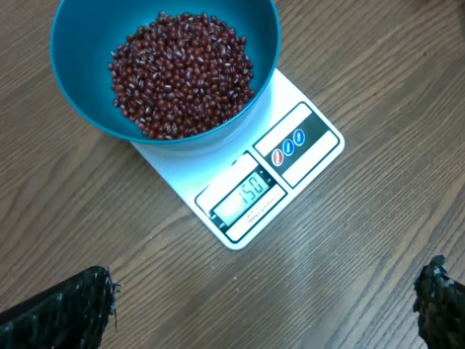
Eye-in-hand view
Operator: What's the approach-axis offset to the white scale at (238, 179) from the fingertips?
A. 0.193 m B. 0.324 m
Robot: A
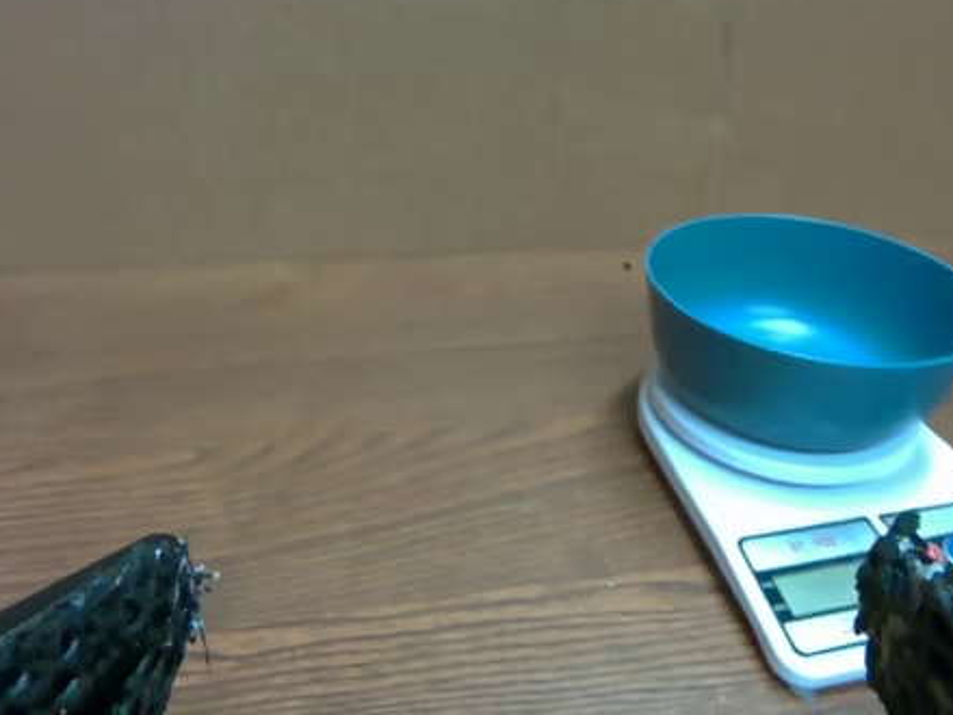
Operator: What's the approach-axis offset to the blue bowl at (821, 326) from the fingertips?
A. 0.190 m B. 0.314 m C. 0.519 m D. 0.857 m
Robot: B
